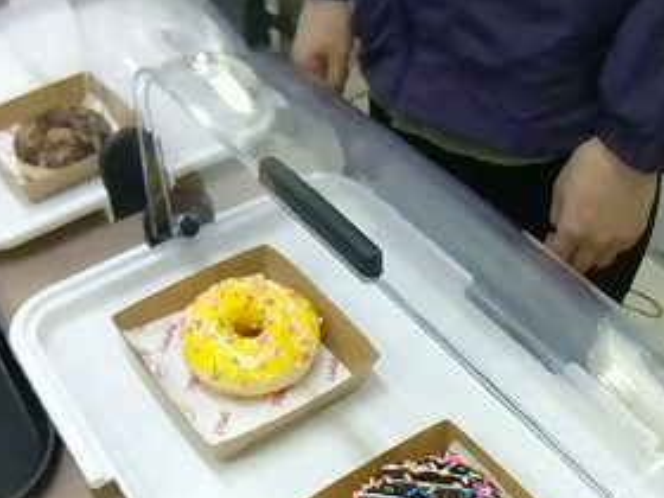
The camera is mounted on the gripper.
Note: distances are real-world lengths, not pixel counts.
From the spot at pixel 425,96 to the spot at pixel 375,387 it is 30.9 cm.
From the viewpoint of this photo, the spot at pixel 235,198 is 70.2 cm away.
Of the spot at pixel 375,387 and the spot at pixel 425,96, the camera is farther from the spot at pixel 425,96.
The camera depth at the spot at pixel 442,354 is 57.9 cm.
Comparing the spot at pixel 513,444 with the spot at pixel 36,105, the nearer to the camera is the spot at pixel 513,444.
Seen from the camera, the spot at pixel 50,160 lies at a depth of 74.0 cm.
